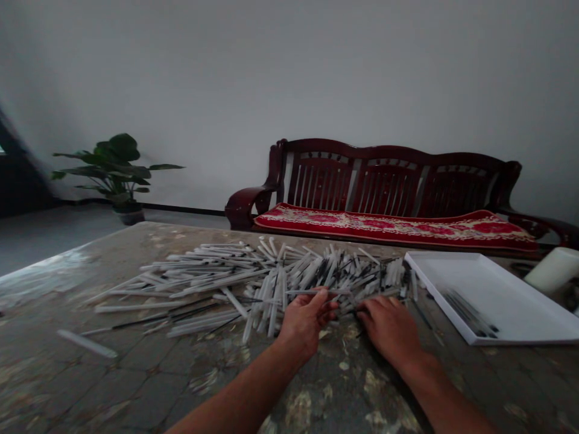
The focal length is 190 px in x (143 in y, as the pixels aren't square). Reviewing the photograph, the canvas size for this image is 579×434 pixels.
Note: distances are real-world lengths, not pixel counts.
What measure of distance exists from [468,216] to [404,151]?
80.0cm

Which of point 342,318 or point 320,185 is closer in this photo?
point 342,318

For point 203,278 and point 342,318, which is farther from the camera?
point 203,278

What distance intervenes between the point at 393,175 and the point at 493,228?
31.18 inches

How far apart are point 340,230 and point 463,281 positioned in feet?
1.940

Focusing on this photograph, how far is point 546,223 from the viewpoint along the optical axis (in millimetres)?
817

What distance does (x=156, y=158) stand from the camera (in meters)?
1.707

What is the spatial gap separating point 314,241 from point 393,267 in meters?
0.276

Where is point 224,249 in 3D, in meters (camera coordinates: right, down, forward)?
(-0.181, 0.126, 0.603)

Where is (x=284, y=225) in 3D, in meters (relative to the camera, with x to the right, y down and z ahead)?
(-0.017, 0.059, 1.045)

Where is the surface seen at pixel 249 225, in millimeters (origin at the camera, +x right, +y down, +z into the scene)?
(-197, 59, 1056)

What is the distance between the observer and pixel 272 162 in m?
1.396

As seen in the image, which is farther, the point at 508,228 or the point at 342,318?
the point at 508,228

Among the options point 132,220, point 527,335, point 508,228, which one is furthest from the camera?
point 132,220

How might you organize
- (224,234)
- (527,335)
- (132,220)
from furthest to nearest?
(132,220) → (224,234) → (527,335)

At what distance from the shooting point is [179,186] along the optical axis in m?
1.697

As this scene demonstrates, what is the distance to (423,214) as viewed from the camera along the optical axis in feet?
4.228

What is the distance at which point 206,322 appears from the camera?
385 millimetres

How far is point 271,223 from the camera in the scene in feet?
3.489

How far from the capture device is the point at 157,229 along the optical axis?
76.1 centimetres

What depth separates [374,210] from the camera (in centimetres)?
137.4

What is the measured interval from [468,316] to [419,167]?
1274 mm

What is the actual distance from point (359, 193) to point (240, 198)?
836mm
